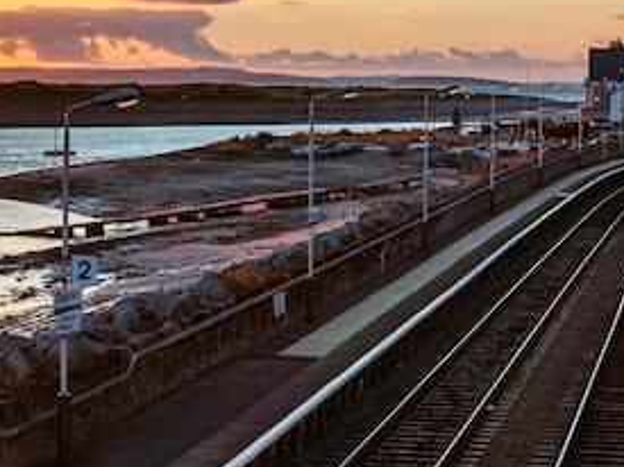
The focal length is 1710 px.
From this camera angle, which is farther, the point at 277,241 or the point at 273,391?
the point at 277,241

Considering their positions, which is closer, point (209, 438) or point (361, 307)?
point (209, 438)

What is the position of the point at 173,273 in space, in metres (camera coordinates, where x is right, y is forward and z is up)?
(-5.35, 65.84, -1.54)

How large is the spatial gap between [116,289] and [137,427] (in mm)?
35219

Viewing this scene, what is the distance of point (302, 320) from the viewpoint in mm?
38541

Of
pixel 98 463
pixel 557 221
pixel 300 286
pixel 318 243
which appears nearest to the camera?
pixel 98 463

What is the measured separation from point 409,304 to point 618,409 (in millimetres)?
11040

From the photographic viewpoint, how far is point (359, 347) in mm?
34383

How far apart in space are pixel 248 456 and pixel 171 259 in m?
49.5

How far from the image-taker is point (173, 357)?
29471 mm

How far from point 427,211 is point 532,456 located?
3246 centimetres

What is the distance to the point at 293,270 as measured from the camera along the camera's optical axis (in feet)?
144

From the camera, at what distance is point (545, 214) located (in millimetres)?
67687

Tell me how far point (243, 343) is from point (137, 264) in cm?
3692

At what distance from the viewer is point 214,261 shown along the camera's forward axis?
6863 cm

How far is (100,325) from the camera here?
37377mm

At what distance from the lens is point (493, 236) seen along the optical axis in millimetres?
59312

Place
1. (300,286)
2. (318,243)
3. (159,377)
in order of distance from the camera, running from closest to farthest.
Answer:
(159,377)
(300,286)
(318,243)

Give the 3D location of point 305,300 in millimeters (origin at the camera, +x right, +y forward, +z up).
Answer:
(-158, 39083, -1532)

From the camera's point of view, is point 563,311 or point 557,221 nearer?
point 563,311

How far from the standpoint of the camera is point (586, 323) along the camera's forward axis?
41893 mm

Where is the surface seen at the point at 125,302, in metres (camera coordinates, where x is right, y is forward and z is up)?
(-4.53, 41.34, -1.68)

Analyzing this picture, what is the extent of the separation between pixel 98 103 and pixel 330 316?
1752 centimetres
